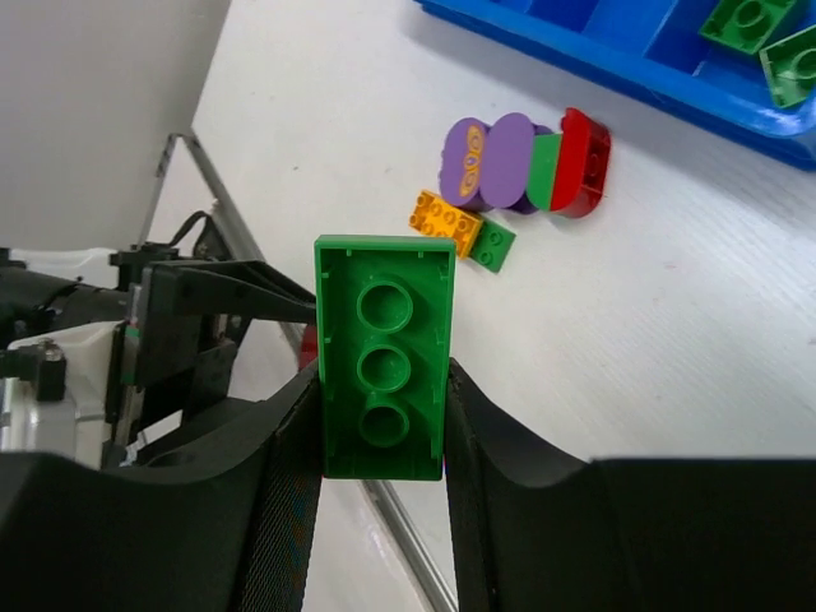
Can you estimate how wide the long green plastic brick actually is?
approximately 0.032 m
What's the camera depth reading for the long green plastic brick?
approximately 0.124 m
